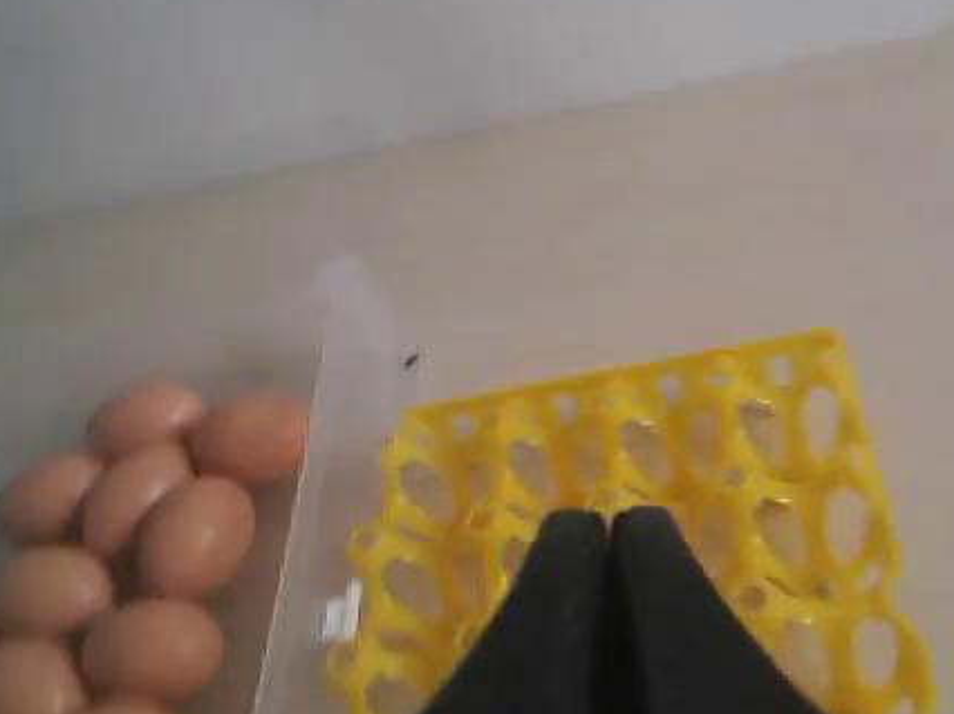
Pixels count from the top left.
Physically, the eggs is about 0.049 m in length.
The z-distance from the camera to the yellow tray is 0.419 m.
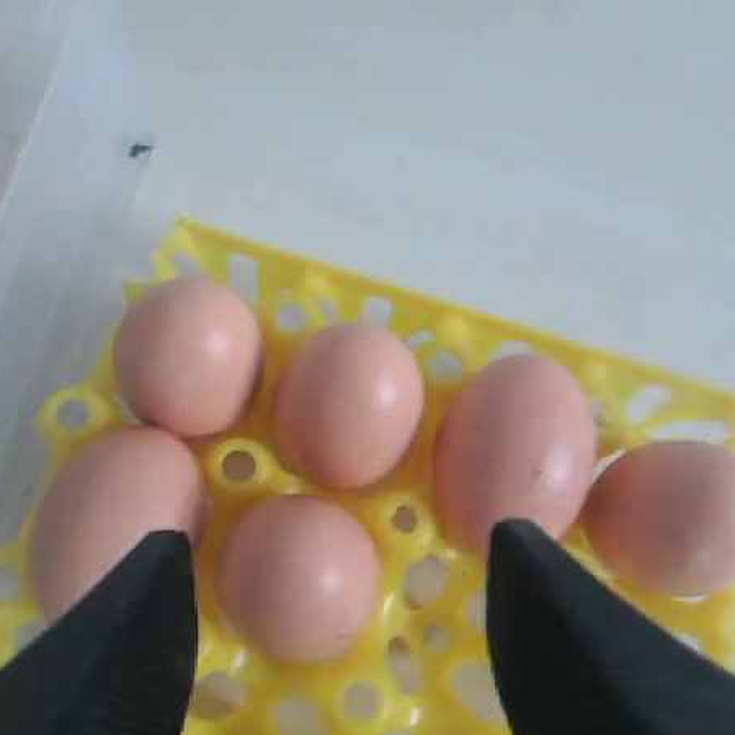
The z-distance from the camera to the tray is 0.264 m.
